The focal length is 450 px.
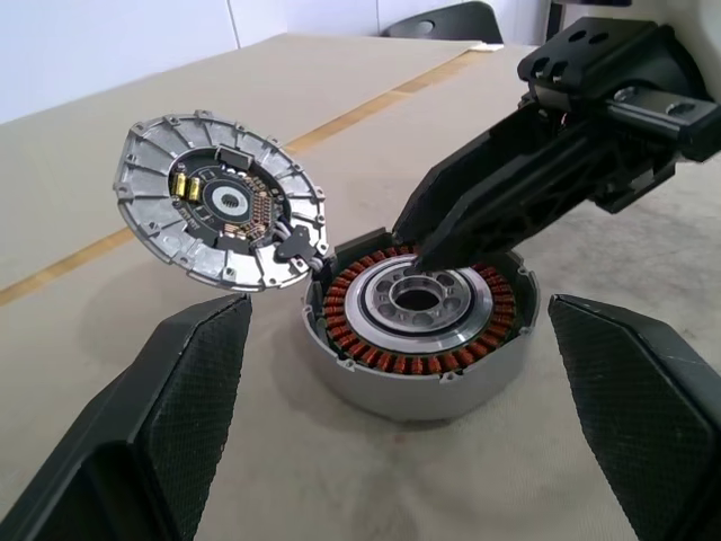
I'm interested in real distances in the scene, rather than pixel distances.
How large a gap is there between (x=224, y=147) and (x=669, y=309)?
0.208 meters

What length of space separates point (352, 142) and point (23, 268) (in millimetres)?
242

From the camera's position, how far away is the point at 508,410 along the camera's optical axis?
0.502ft

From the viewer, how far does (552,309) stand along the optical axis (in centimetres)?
10.1

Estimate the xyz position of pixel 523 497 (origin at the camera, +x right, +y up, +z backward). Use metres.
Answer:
(0.050, -0.068, -0.130)

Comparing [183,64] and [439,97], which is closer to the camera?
[439,97]

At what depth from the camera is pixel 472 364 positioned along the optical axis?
0.140 meters

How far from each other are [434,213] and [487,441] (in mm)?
89

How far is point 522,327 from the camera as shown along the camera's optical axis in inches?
6.06

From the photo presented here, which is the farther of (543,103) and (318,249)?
(318,249)

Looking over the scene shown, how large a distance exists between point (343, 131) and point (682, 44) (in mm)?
274

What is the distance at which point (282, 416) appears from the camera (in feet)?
0.537

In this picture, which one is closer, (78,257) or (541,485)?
(541,485)

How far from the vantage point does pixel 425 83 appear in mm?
460

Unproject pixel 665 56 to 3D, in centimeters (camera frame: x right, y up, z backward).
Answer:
(9.4, 6.6, -13.1)

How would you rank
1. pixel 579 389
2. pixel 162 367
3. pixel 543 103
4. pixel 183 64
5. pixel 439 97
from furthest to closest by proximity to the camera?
pixel 183 64 → pixel 439 97 → pixel 543 103 → pixel 579 389 → pixel 162 367

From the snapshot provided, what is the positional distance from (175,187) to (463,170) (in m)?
0.117

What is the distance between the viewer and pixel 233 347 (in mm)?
90

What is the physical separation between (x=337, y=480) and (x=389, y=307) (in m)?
0.066

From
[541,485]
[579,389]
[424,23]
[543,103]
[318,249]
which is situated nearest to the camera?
[579,389]

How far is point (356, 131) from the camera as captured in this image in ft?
1.220

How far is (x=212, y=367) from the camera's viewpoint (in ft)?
0.258

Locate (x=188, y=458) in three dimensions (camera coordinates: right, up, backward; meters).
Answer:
(-0.027, -0.029, -0.068)
